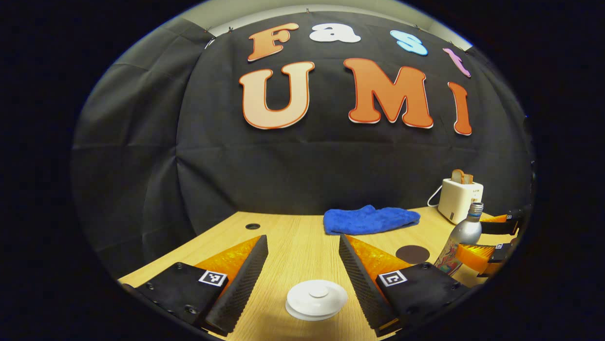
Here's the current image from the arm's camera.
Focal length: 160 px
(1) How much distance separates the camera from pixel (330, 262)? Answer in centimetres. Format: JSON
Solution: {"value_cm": 31.5}
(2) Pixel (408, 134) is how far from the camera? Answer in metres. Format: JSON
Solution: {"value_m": 0.493}
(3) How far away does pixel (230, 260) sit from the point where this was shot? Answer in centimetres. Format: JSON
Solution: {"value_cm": 8.7}
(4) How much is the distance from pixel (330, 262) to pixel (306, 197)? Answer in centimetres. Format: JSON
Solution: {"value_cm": 34.0}
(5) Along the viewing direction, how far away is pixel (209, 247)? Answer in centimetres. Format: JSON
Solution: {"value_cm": 34.7}
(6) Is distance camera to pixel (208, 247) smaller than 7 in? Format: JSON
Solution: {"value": false}
